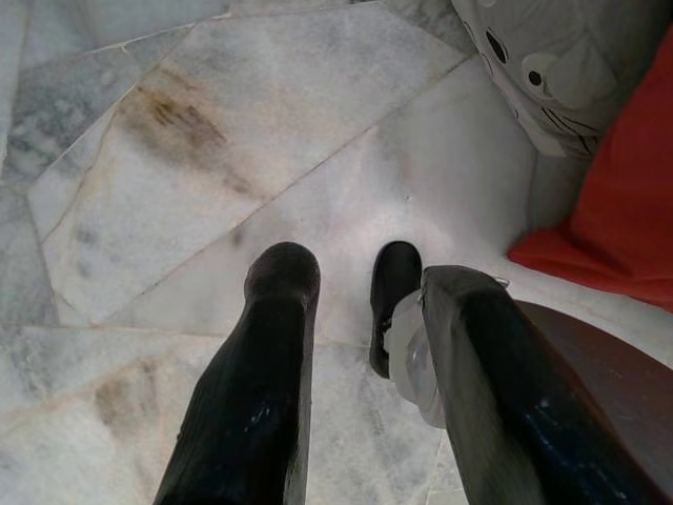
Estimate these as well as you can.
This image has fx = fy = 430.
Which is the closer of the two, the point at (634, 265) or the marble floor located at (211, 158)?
point at (634, 265)
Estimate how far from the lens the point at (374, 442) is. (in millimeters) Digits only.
619
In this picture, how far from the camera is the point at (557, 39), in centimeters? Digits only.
41.8
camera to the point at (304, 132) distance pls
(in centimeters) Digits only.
61.3
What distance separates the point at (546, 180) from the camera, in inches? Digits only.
22.8
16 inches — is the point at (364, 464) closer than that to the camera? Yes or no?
no
